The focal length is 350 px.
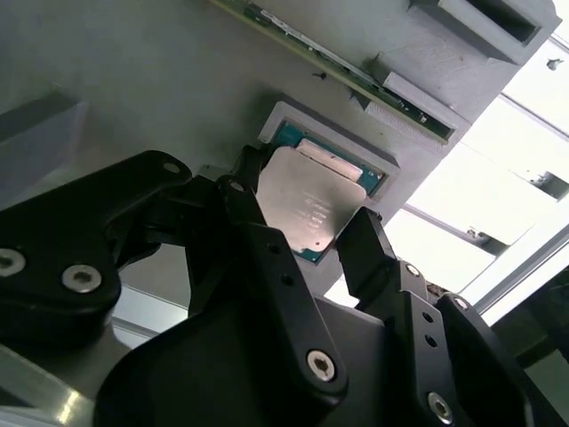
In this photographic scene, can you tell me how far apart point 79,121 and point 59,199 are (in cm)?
8.7

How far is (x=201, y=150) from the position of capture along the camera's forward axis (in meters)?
0.154

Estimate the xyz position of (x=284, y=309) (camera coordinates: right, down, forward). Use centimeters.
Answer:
(0.0, 2.0, 7.1)

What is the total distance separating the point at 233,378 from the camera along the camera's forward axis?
6.3 centimetres

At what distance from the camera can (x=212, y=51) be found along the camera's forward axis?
0.132m

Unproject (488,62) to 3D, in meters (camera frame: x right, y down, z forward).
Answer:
(0.077, -0.055, 0.130)

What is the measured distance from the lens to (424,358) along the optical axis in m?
0.078

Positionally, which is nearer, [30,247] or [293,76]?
[30,247]

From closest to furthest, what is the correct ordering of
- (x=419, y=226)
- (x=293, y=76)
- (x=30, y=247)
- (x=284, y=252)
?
(x=30, y=247), (x=284, y=252), (x=293, y=76), (x=419, y=226)

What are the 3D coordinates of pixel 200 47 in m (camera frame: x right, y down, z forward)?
(-0.031, -0.061, 0.132)

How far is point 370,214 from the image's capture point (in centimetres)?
14.8

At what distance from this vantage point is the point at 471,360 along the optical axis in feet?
0.322

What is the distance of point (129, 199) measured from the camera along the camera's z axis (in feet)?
0.284

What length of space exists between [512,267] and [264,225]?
6.39 inches

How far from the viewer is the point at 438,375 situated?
75mm

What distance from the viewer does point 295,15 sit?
12.4 centimetres

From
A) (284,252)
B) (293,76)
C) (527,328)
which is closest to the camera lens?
(284,252)

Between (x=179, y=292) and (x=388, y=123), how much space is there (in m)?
0.145

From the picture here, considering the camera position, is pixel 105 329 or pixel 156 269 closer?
pixel 105 329

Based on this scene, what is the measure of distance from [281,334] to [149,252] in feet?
0.188

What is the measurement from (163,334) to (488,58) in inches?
5.60

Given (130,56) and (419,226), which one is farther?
(419,226)
